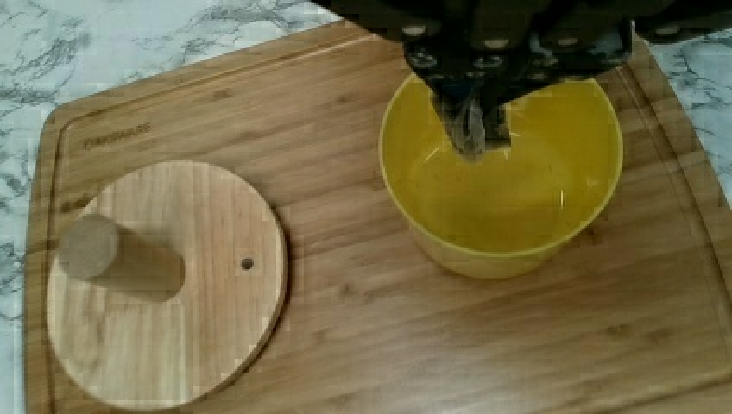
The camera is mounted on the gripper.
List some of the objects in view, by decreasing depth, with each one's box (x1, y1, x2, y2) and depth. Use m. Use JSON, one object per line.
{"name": "yellow plastic bowl", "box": [380, 76, 623, 279], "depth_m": 0.303}
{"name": "round wooden lid", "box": [47, 162, 287, 411], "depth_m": 0.289}
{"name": "wooden cutting board", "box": [26, 22, 732, 414], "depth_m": 0.283}

